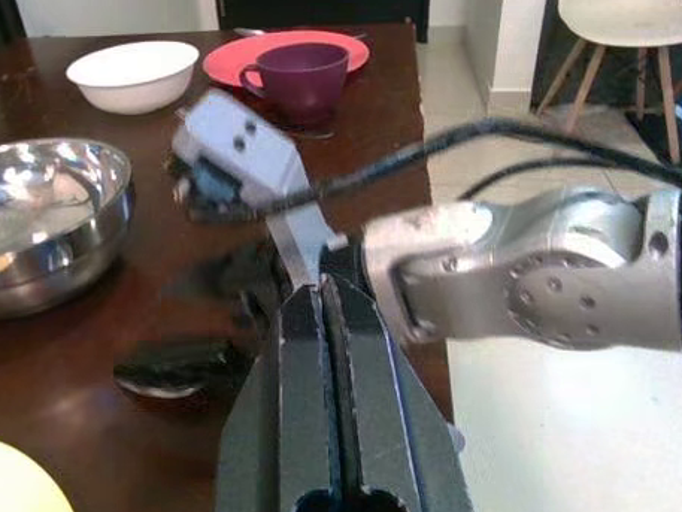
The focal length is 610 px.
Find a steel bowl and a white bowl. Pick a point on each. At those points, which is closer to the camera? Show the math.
Steel bowl: at (9, 227), depth: about 43.0 cm
White bowl: at (152, 85), depth: about 64.7 cm
Comparison: 43.0 < 64.7
Closer: steel bowl
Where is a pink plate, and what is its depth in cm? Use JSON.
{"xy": [224, 63], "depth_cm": 76.2}
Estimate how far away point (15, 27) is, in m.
1.081
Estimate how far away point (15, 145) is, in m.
0.448
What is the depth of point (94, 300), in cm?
39.1
